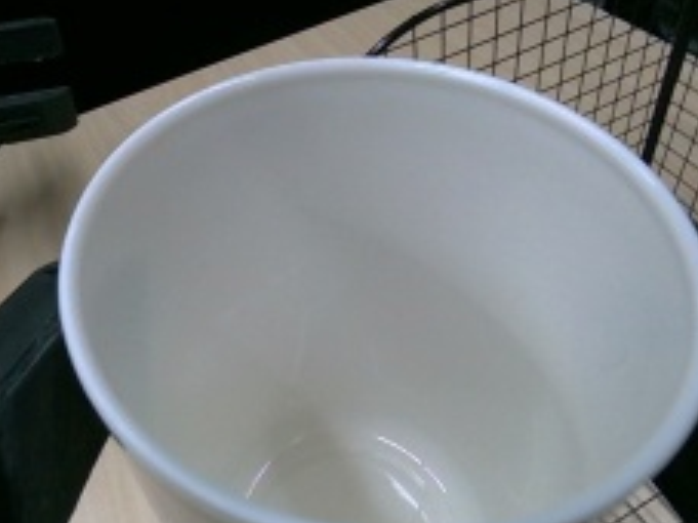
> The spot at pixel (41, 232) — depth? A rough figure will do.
I'd estimate 425 mm.
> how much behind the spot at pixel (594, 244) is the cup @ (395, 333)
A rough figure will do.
About 36 mm further away.
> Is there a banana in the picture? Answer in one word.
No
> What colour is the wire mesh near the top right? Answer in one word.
Black
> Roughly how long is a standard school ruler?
About 30 centimetres
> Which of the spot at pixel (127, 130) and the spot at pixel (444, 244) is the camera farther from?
It's the spot at pixel (127, 130).
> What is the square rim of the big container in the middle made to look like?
The rim of the big container is round, not square.
